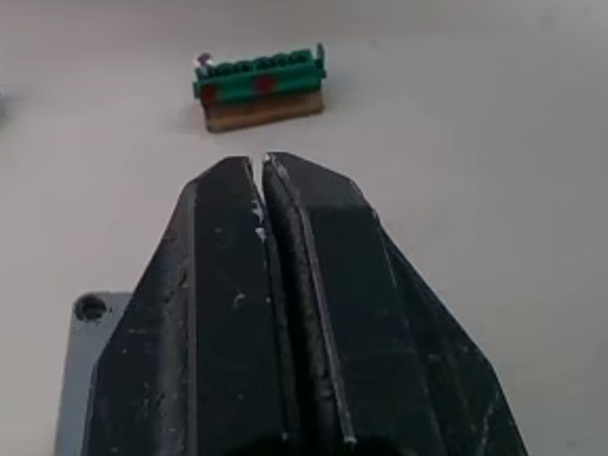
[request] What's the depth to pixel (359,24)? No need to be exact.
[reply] roughly 330 mm
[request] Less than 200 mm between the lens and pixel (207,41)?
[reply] no
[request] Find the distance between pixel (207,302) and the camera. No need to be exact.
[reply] roughly 69 mm
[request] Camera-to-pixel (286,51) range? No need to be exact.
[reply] roughly 322 mm
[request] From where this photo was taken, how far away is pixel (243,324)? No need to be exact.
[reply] roughly 67 mm
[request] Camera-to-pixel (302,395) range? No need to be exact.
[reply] roughly 65 mm
